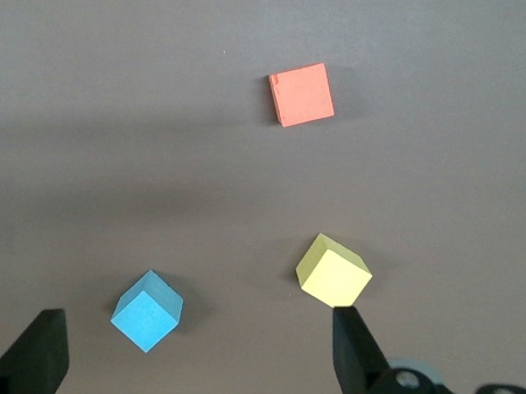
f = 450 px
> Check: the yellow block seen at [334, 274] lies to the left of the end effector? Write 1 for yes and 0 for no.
0
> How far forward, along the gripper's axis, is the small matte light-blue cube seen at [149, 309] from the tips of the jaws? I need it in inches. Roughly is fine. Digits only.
14
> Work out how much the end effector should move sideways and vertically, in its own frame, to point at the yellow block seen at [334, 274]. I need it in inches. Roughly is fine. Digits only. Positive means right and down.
[5, 5]
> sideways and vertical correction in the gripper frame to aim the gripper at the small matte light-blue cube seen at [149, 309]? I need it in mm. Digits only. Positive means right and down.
[-84, 177]
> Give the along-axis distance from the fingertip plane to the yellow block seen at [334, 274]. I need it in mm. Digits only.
354
